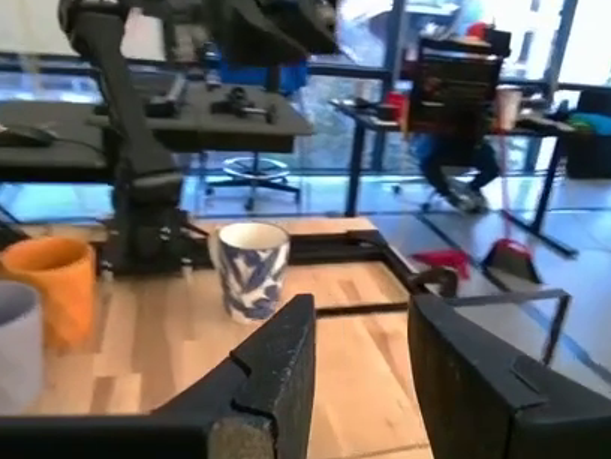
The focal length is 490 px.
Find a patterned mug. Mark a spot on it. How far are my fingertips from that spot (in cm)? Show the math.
Where the fingertips would meet: at (367, 313), depth ≈ 10.9 cm
Patterned mug: at (252, 266), depth ≈ 56.0 cm
Forward = object depth - fingertip depth = 56.0 - 10.9 = 45.1 cm
Right of the fingertips ≈ -9.0 cm
Down from the fingertips ≈ 2.3 cm
Distance = √(forward² + right² + down²) = √(45.1² + (-9.0)² + 2.3²) = 46.0 cm
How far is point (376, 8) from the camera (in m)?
3.36
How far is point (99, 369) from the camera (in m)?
0.50
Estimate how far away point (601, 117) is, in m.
3.76
